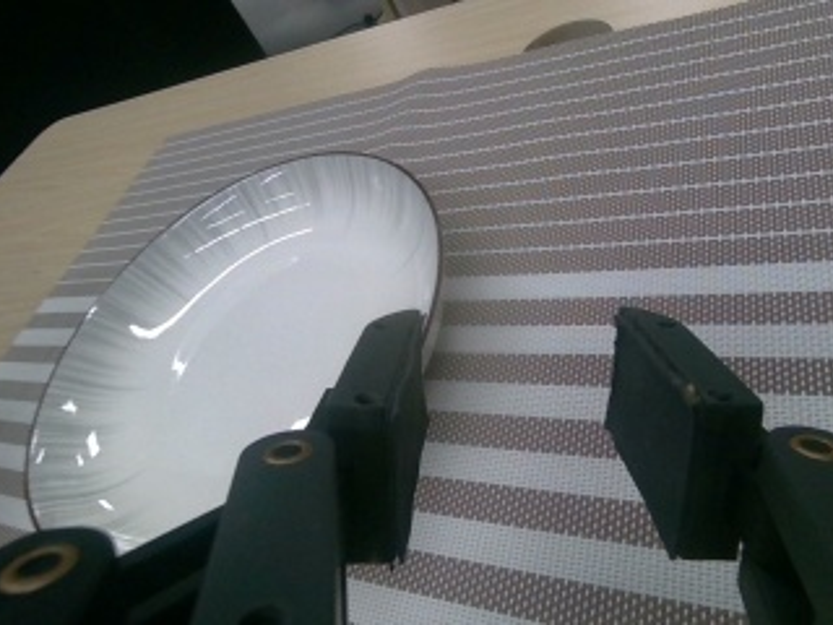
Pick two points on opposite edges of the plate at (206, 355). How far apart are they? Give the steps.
Physical size ≈ 17.9 cm
Edges: (26, 486), (425, 198)
Apparent size = √((425 - 26)² + (486 - 198)²) = 492 px
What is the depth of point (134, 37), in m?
1.06
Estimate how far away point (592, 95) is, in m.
0.26
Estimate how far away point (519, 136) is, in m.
0.27
